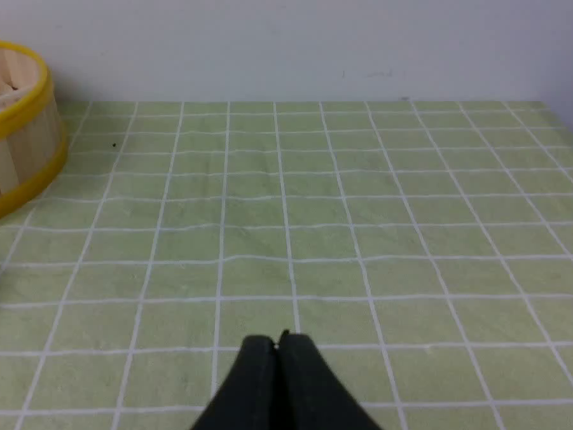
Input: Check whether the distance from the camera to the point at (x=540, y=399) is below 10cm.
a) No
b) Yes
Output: a)
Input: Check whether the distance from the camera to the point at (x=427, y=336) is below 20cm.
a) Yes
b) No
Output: b)
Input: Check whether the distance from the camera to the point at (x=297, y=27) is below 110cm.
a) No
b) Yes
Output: b)
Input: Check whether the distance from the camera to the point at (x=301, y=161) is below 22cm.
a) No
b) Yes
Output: a)
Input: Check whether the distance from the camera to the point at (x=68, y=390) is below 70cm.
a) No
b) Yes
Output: b)
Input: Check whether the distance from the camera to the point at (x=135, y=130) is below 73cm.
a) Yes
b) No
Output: a)
